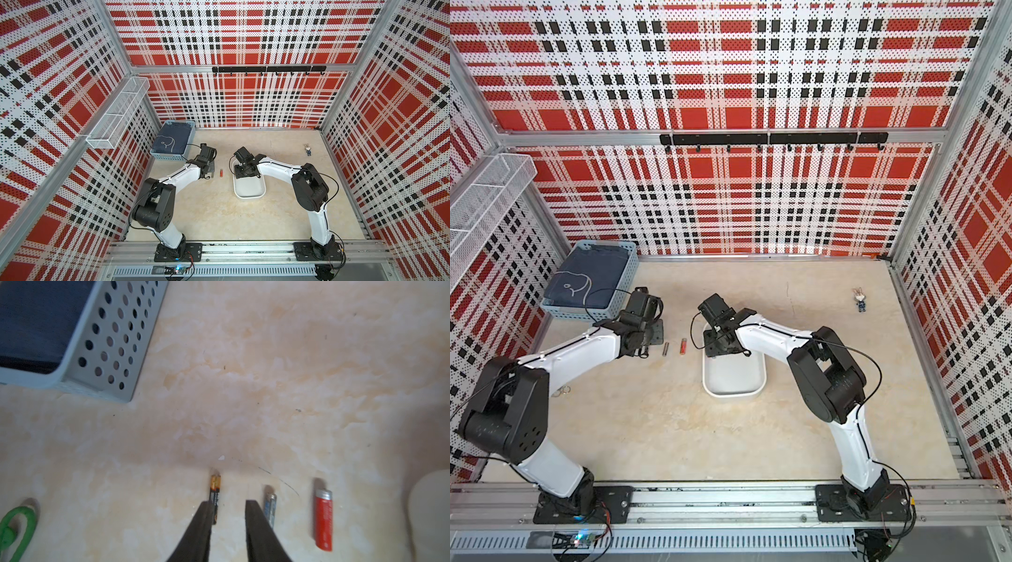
the black battery located at (215, 494) horizontal side vs hand	Left.
axial distance tip to the black battery located at (215, 494)	47 mm.
